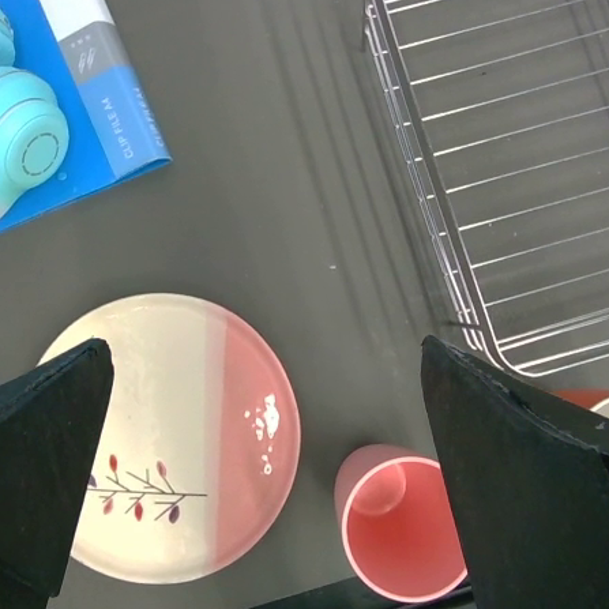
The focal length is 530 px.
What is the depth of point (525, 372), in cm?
40.0
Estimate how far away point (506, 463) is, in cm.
9.5
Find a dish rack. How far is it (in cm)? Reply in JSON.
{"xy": [533, 74], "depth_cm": 43.3}
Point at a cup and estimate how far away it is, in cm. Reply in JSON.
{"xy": [399, 540], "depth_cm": 34.7}
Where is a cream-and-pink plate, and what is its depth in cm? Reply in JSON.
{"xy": [196, 458], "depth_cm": 39.4}
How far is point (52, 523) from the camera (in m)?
0.110
